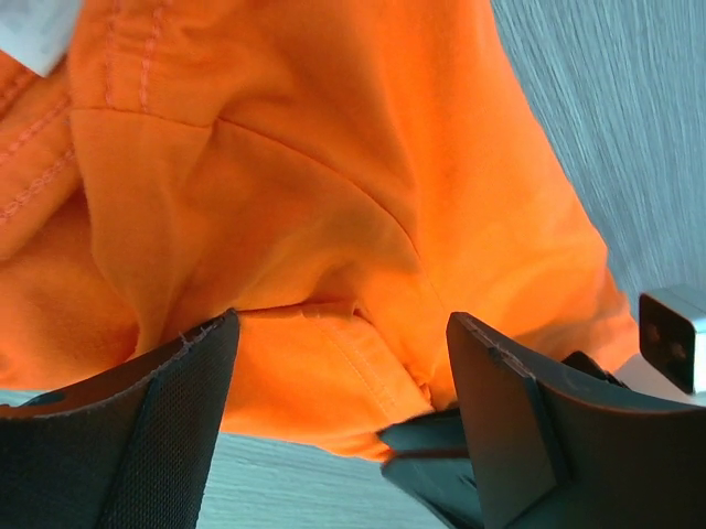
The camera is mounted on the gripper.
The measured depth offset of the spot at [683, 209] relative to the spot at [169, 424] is 20.7cm.
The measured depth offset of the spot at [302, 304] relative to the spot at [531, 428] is 6.8cm.
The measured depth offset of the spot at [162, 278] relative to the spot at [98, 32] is 2.7cm.
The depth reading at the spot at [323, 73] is 12.1cm.
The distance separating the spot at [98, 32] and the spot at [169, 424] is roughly 8.5cm.
